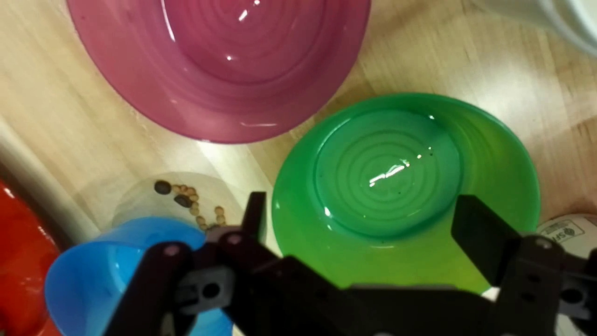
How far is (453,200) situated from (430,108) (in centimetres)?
6.2

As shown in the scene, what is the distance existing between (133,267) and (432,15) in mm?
247

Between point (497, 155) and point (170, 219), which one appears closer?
point (497, 155)

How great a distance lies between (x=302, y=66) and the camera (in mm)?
175

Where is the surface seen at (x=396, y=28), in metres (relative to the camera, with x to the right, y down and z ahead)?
(0.048, -0.069, 0.168)

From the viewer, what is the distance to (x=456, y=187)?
0.196 metres

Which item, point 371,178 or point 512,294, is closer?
point 512,294

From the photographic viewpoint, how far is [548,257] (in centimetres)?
10.7

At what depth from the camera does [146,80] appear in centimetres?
15.9

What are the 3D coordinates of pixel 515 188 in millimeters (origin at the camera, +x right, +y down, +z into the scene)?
(100, 9, 158)

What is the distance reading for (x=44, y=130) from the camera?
21.2 centimetres

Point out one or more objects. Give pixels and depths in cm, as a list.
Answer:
- blue bowl (88, 275): 22.9 cm
- pink bowl (233, 107): 17.5 cm

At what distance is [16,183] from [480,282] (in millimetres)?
294

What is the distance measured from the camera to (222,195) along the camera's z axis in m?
0.215

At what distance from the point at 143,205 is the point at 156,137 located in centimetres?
5.1

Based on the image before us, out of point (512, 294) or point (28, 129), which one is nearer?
point (512, 294)

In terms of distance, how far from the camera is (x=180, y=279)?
9.6 centimetres

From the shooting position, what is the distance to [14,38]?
19.0 cm
